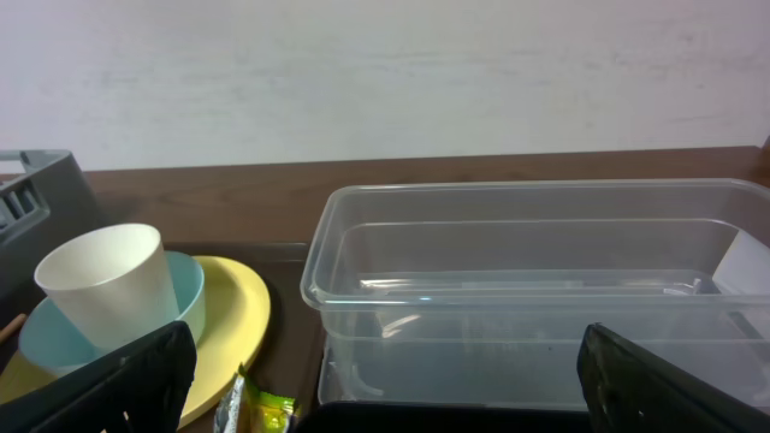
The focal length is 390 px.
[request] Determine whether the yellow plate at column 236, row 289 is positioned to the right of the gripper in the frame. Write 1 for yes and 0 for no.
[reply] 0
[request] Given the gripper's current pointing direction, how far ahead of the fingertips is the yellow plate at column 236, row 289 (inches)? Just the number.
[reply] 8.5
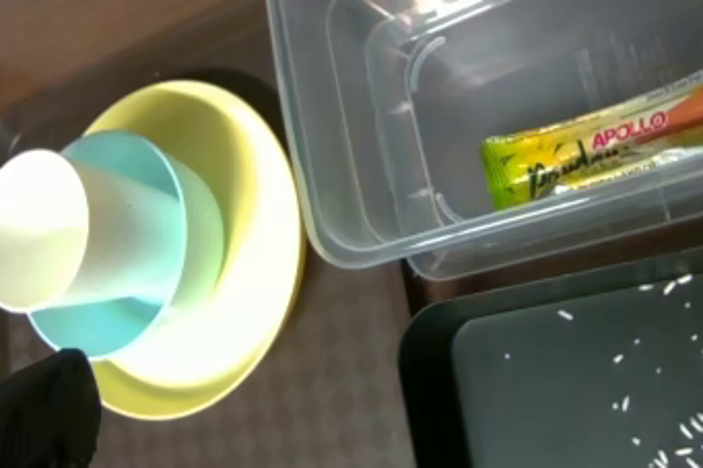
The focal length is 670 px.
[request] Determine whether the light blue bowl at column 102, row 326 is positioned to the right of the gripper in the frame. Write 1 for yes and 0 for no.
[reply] 0
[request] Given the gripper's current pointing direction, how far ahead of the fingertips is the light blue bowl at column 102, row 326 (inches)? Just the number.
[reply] 8.5
